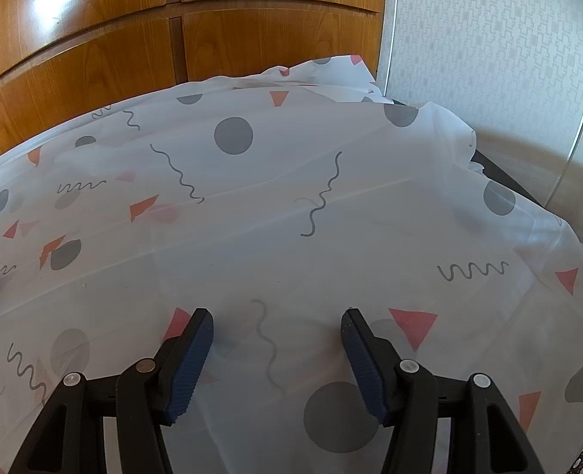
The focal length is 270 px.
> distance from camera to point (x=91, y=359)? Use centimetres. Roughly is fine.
I'd say 10 centimetres.
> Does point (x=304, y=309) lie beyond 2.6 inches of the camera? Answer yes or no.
yes
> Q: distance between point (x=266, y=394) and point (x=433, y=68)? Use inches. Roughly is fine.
They're about 20 inches apart.
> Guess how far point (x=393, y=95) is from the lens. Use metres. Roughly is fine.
Roughly 0.47 metres from the viewpoint.
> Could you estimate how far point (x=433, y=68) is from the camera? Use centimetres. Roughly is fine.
I'd say 35 centimetres.
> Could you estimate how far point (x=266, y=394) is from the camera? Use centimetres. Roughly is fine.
Its depth is about 10 centimetres.
